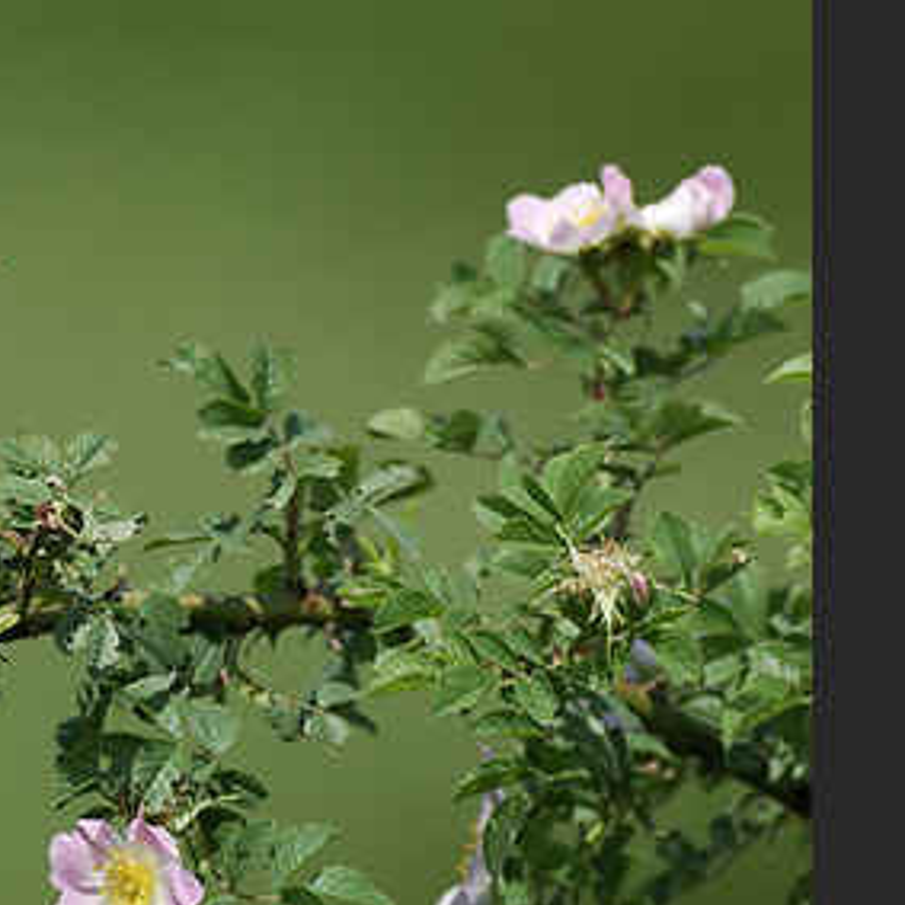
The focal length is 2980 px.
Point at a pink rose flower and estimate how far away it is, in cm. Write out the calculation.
Location: (567, 215)
Edge pixels: (506, 231), (628, 193)
Apparent size = √((628 - 506)² + (231 - 193)²) = 128 px
Physical size ≈ 3.2 cm
Distance from the camera = focal length × physical size / apparent size = 2980 × 3.2 / 128 = 74.5 cm
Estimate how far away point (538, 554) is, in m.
0.660
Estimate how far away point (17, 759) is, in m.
1.168
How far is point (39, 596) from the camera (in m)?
0.652
